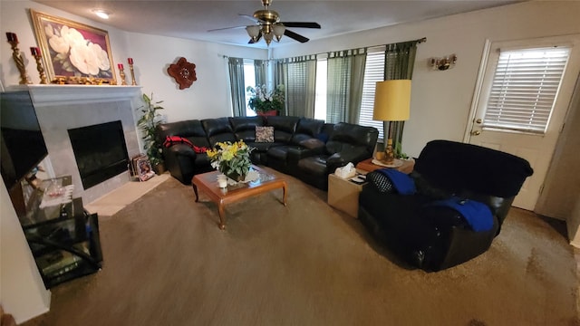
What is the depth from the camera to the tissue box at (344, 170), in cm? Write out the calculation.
Opposite edges: (334, 175), (354, 165)
Physical size across the line of sight: about 26.1 cm
Apparent size = sqrt((354 - 334)^2 + (175 - 165)^2) = 22 px
Focal length: about 230 px
Distance from the camera = focal length * physical size / apparent size = 230 * 26.1 / 22 = 272.9 cm
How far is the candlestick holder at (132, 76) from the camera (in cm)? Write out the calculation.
Opposite edges: (130, 64), (134, 85)
Physical size across the line of sight: about 34.9 cm
Apparent size = sqrt((134 - 130)^2 + (85 - 64)^2) = 21 px
Distance from the camera = focal length * physical size / apparent size = 230 * 34.9 / 21 = 382.2 cm
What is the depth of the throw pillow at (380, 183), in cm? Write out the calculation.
Opposite edges: (368, 172), (392, 191)
Physical size across the line of sight: about 31.5 cm
Apparent size = sqrt((392 - 368)^2 + (191 - 172)^2) = 31 px
Distance from the camera = focal length * physical size / apparent size = 230 * 31.5 / 31 = 233.7 cm
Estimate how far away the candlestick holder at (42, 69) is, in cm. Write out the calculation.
Opposite edges: (38, 55), (44, 84)
Physical size across the line of sight: about 31.9 cm
Apparent size = sqrt((44 - 38)^2 + (84 - 55)^2) = 30 px
Distance from the camera = focal length * physical size / apparent size = 230 * 31.9 / 30 = 244.6 cm
